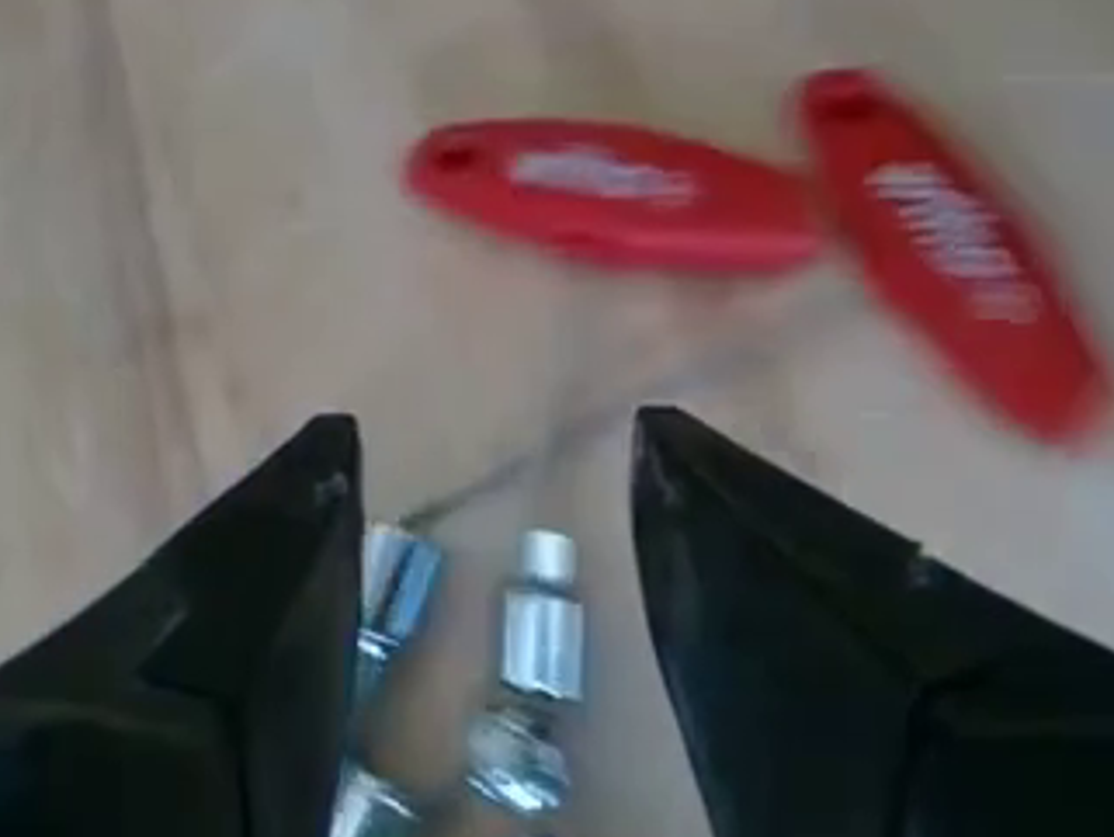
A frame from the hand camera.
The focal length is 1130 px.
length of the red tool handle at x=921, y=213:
7 cm
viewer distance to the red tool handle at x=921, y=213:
19 cm
